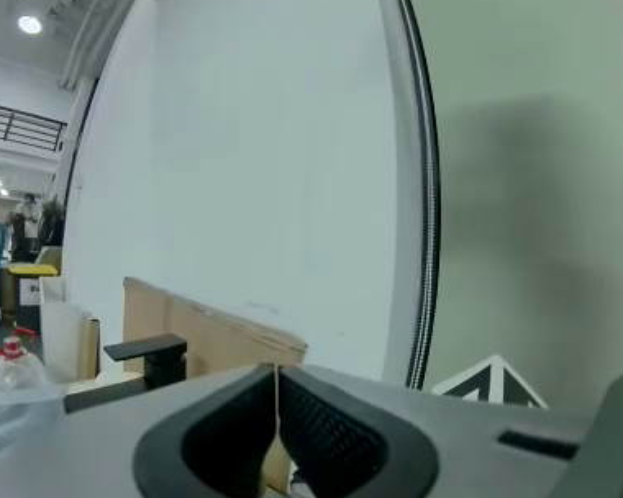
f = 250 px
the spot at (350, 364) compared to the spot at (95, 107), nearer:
The spot at (350, 364).
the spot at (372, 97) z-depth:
25.6 centimetres.
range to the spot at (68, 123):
386.9 centimetres.
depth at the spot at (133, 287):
54.8 centimetres.
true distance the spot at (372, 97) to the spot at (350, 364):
29.5 centimetres.
